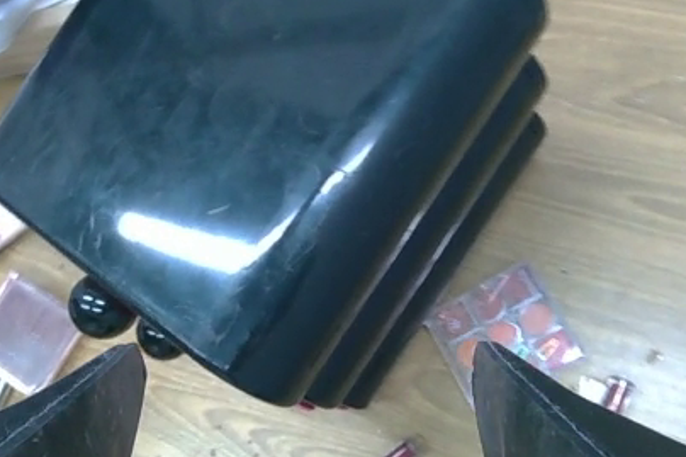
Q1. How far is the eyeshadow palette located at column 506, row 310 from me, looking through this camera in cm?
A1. 38.7cm

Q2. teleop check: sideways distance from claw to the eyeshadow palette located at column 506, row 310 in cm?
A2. 10.8cm right

